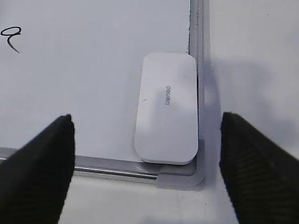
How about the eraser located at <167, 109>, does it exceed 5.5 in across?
No
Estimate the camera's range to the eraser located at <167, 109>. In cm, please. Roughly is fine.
Approximately 30 cm.
